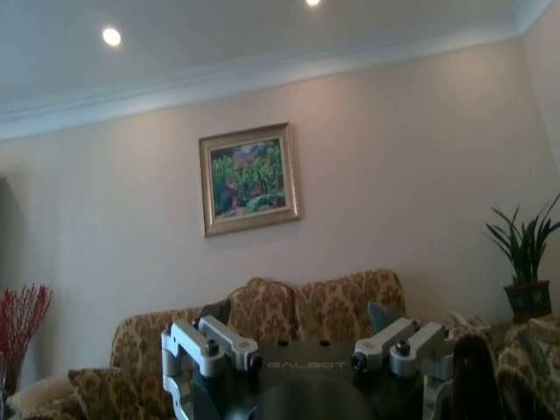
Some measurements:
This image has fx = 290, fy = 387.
<question>Guess how far the spot at x=456, y=85 is from the lens. (Unit: metres) Answer in JSON.</question>
<answer>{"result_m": 2.5}</answer>
<question>Give an estimate of the distance between the spot at x=300, y=129 and the spot at x=519, y=225. (Unit: metres) Answer in JSON.</question>
<answer>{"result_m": 1.9}</answer>
<question>What distance separates the spot at x=425, y=312 from the camera in metres? Answer in JSON.</question>
<answer>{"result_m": 2.2}</answer>
<question>What is the distance between the camera and the spot at x=125, y=257 in metres? Answer in JSON.</question>
<answer>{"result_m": 2.3}</answer>
<question>How far is the spot at x=300, y=129 from me, looking through this camera in metres? Answer in JSON.</question>
<answer>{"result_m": 2.5}</answer>
<question>Tell me if the spot at x=412, y=277 is nearer to the camera than 3.8 meters. Answer in JSON.</question>
<answer>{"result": true}</answer>
<question>Report the depth value at the spot at x=316, y=115. (Unit: metres) Answer in JSON.</question>
<answer>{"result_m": 2.5}</answer>
